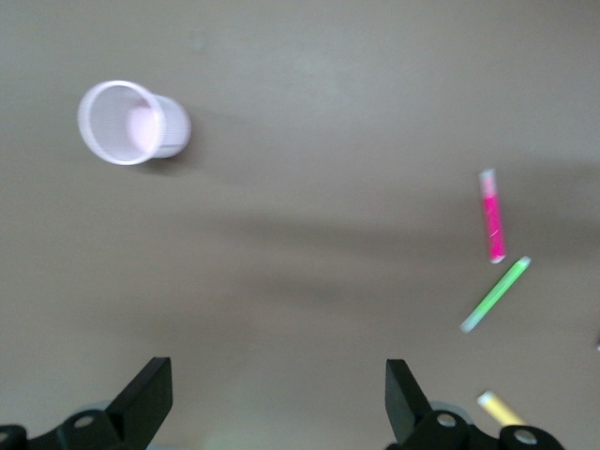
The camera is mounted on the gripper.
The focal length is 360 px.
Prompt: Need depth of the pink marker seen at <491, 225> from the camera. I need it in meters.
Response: approx. 0.507 meters

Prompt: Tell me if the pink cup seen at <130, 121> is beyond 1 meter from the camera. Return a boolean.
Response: false

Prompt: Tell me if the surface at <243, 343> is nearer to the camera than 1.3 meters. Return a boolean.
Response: true

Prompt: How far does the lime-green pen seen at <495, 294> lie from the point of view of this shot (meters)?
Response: approx. 0.523 meters

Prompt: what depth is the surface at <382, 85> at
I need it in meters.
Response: approx. 0.472 meters

